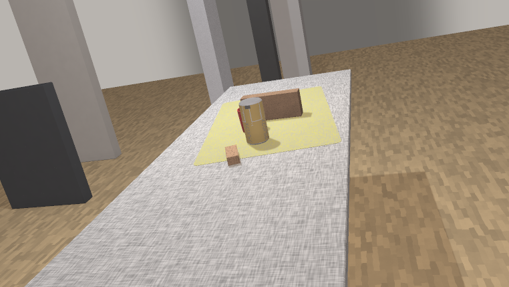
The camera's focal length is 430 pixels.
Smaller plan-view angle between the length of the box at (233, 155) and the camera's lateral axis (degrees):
83 deg
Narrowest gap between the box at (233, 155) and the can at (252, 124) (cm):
5.0 centimetres
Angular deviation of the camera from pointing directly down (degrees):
70 deg
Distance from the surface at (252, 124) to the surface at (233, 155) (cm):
12.7 centimetres
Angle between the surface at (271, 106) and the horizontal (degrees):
90 deg
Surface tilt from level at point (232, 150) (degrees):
0 deg
